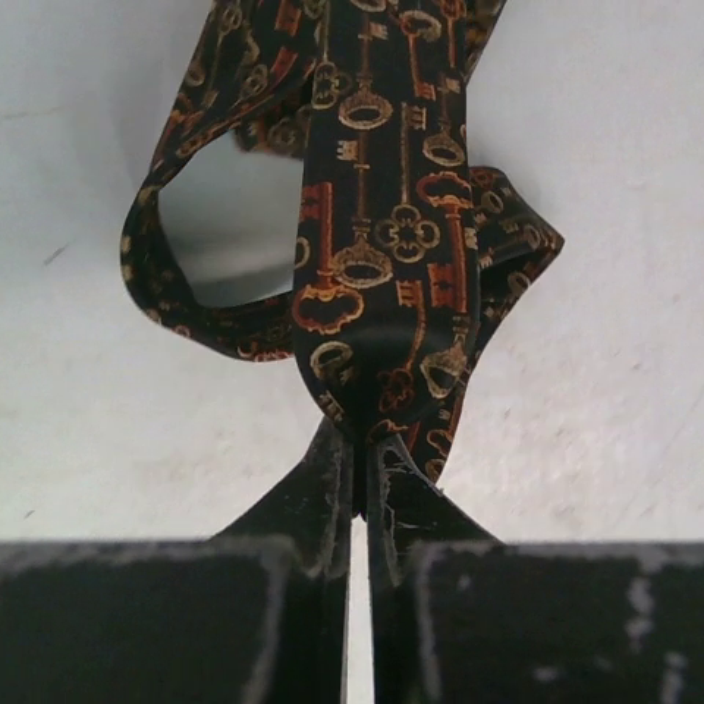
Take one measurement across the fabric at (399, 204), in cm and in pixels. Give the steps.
Physical size ≈ 13.0 cm
Opposite edges: (181, 86), (535, 277)
Size in the image = √((535 − 181)² + (277 − 86)²) = 402 px
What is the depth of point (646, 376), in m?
0.274
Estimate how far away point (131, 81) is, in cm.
22.7
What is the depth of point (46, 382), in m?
0.244
